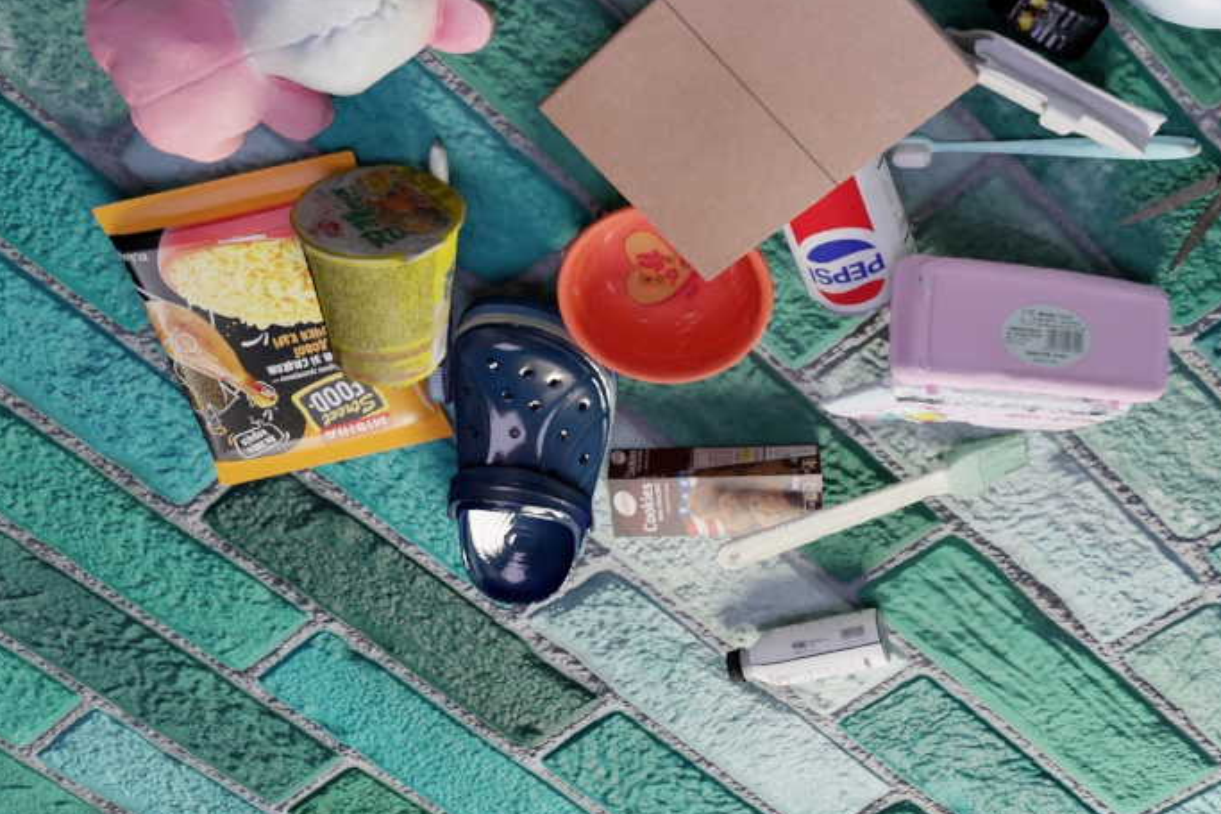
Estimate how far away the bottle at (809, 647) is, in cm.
117.3
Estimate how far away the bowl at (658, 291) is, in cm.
100.0
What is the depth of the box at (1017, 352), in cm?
99.2
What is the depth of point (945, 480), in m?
1.08
